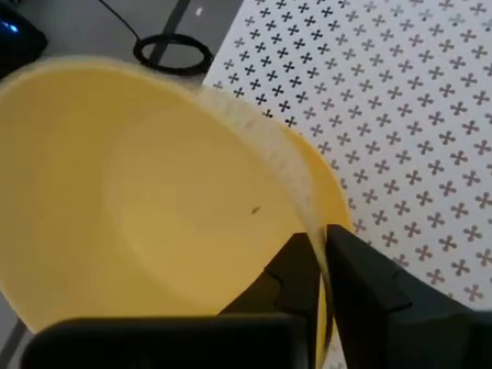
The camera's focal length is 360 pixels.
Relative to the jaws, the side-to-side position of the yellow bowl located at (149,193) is 65 mm left.
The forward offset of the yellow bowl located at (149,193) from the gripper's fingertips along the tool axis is 37 mm.
